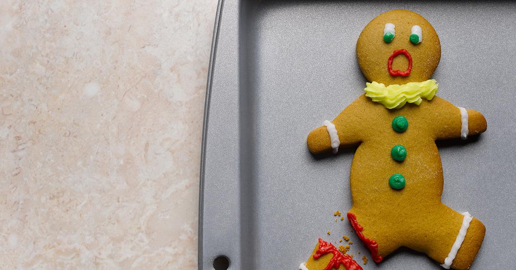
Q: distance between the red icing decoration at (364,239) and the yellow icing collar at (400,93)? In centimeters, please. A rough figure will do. Around 8 cm, point to point.
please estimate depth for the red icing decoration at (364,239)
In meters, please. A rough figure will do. About 0.38 m.
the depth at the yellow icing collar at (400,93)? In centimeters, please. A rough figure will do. It's roughly 38 cm from the lens.
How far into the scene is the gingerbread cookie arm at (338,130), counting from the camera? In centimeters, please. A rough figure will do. Depth: 39 cm.
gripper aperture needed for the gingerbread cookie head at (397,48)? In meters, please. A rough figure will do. The gingerbread cookie head at (397,48): about 0.05 m.
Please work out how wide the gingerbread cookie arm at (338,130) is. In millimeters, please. Approximately 19 mm.
